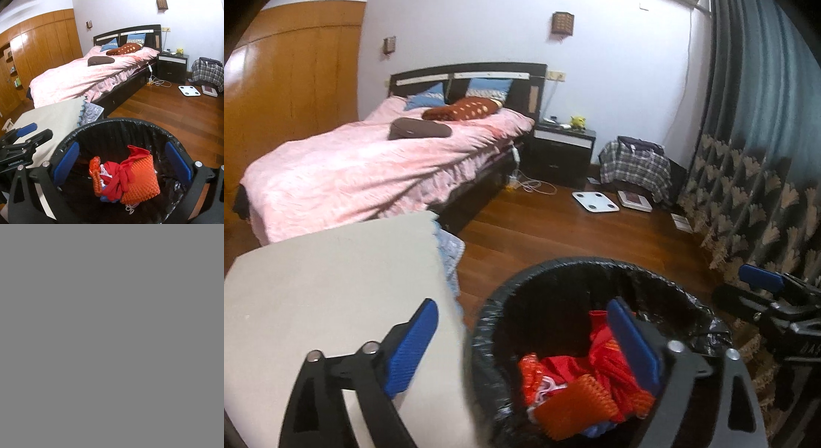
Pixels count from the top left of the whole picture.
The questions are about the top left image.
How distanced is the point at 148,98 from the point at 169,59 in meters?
0.766

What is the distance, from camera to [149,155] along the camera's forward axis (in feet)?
0.913

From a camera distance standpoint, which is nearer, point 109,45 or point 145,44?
point 145,44

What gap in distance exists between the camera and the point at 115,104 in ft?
3.928

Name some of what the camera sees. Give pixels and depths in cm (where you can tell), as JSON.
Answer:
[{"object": "pink bed", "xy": [94, 76], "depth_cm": 92.5}, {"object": "white scale", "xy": [189, 90], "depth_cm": 120.1}, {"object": "orange foam net", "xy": [139, 177]}, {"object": "beige-covered table", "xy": [53, 113], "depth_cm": 46.8}, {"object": "red bag", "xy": [120, 179], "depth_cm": 23.9}, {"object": "plaid bag", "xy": [208, 72], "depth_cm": 100.1}]

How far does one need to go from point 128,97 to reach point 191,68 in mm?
1322

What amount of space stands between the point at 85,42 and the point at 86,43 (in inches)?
2.90

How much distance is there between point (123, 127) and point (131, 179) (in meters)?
0.155

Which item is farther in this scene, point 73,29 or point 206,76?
point 73,29

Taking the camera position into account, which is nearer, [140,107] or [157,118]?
[157,118]

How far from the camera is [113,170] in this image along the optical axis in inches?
12.42

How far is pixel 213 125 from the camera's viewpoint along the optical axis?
68.4cm

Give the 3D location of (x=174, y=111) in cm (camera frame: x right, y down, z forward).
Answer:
(66.1, -0.6, 98.4)

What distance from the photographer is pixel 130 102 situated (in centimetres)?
127.2

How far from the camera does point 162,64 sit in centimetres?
143.8

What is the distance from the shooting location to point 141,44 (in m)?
1.550

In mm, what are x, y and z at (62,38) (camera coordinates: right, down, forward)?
(-1662, -2339, 2495)

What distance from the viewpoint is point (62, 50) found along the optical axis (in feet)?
8.884
